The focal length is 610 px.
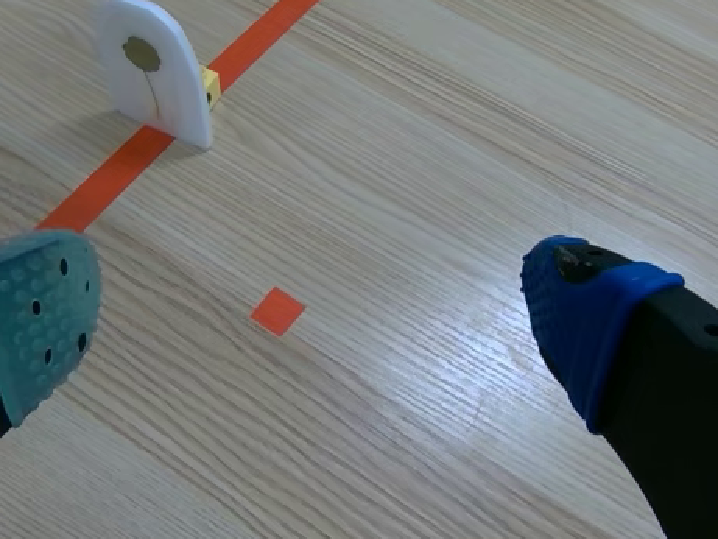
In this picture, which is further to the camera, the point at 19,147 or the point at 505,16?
the point at 505,16

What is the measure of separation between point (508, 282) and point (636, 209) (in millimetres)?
99

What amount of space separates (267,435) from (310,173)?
0.143 metres

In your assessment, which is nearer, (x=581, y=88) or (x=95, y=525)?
(x=95, y=525)

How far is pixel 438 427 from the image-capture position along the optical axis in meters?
0.290

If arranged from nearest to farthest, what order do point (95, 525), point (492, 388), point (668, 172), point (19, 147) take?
point (95, 525) < point (492, 388) < point (19, 147) < point (668, 172)

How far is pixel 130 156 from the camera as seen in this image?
333mm

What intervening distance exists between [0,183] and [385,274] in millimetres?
208

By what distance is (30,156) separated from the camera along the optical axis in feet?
1.069

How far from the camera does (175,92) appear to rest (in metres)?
0.307

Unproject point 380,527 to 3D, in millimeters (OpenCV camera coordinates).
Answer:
(10, 112, 269)

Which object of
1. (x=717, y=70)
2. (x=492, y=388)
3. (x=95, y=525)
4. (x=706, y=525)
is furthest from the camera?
(x=717, y=70)

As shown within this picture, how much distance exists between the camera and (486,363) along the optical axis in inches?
12.03

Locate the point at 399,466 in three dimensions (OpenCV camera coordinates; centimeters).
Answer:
(1.8, 8.9, 28.0)

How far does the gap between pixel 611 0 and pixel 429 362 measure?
31.4 cm

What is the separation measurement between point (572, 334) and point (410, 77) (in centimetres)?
30.9

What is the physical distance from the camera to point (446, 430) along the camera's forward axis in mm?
290

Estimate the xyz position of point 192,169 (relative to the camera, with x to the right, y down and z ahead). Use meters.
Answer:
(-0.092, -0.055, 0.334)

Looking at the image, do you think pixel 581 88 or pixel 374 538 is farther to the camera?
pixel 581 88

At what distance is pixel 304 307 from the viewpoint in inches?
12.11

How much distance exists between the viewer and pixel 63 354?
110 mm

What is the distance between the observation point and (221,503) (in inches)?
10.47

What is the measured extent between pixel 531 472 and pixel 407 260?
120 millimetres
